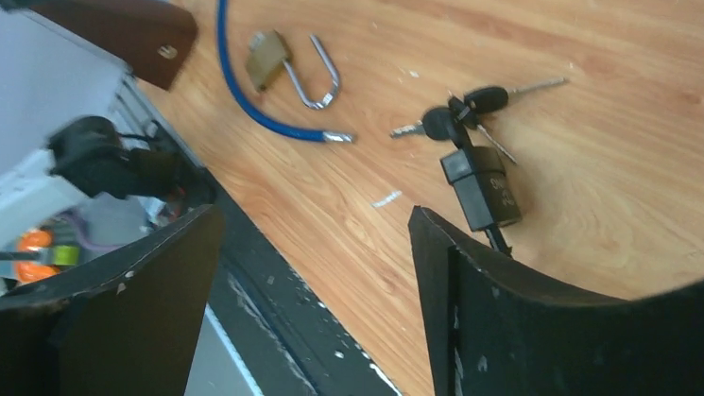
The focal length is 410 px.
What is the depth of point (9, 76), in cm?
63.8
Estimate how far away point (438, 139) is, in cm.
30.5
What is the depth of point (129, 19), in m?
0.53
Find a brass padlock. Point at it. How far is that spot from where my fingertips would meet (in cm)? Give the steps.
Where the fingertips would meet: pixel (311, 216), depth ≈ 14.9 cm
Brass padlock: pixel (268, 56), depth ≈ 44.4 cm
Ahead = object depth − fingertip depth = 44.4 − 14.9 = 29.5 cm
Right of the fingertips ≈ -5.8 cm
Down from the fingertips ≈ -13.9 cm
Distance = √(ahead² + right² + down²) = √(29.5² + (-5.8)² + (-13.9)²) = 33.1 cm
